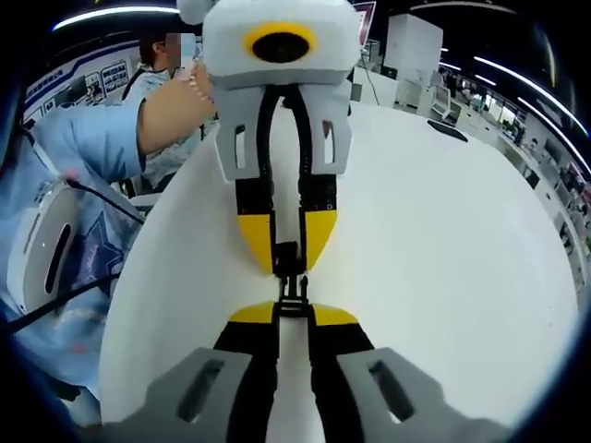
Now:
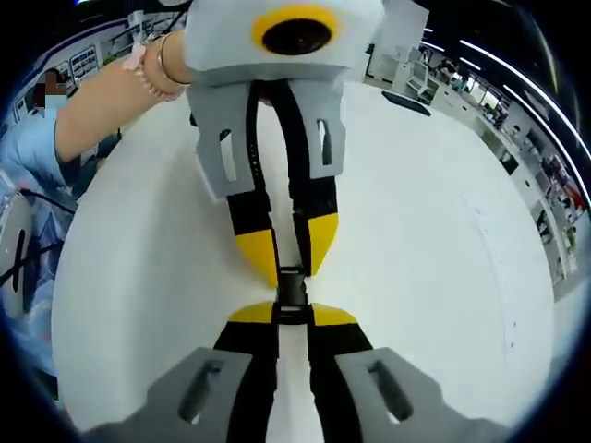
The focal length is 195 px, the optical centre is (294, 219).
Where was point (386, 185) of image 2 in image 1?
[459, 206]
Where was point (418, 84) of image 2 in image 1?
[442, 108]
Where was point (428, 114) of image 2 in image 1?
[466, 141]
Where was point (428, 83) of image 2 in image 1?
[451, 106]
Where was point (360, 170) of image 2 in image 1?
[440, 194]
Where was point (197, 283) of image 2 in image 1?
[352, 291]
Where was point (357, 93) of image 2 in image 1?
[409, 124]
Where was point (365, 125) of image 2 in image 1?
[428, 154]
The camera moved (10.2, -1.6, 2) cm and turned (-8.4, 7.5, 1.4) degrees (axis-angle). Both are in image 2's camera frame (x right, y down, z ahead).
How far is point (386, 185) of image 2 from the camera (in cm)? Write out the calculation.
In image 1: (459, 206)
Lens distortion: too large to triangulate
Depth ~ 21.7 cm
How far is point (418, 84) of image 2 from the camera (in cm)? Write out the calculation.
In image 1: (442, 108)
Lens distortion: too large to triangulate
Depth ~ 210.2 cm
